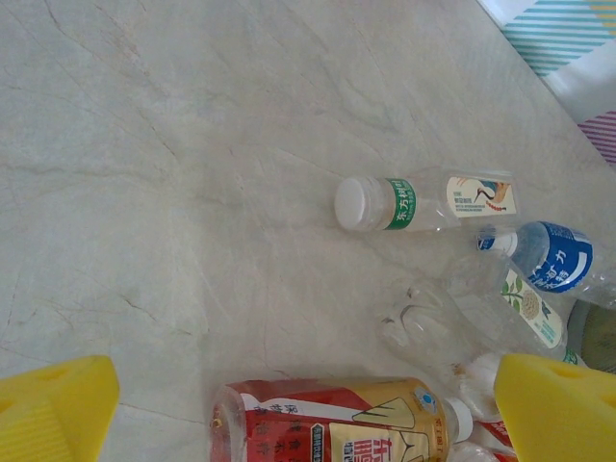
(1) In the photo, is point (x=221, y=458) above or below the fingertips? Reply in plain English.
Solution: Point (x=221, y=458) appears below the fingertips in the photo.
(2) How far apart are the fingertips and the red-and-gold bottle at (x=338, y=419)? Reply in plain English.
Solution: Something like 132 millimetres.
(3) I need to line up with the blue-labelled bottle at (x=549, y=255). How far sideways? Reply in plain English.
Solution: It comes to 221 millimetres to the right.
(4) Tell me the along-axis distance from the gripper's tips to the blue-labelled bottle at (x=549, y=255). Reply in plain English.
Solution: Something like 225 millimetres.
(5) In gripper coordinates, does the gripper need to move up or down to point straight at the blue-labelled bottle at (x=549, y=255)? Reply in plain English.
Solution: For pointing at the blue-labelled bottle at (x=549, y=255), the required vertical shift in the gripper frame is down.
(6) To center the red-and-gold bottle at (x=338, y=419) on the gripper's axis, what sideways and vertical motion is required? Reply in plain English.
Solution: In gripper coordinates, pointing the fingers straight at the red-and-gold bottle at (x=338, y=419) calls for a shift of 19 millimetres to the right and 110 millimetres down.
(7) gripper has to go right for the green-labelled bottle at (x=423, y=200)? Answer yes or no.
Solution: yes
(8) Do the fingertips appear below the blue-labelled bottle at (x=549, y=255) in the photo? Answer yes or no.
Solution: Yes.
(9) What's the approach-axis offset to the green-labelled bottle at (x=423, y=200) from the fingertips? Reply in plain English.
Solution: 196 millimetres forward.
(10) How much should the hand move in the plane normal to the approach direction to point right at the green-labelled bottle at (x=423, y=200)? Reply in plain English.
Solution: It's 91 millimetres to the right and 30 millimetres down in the gripper's frame.
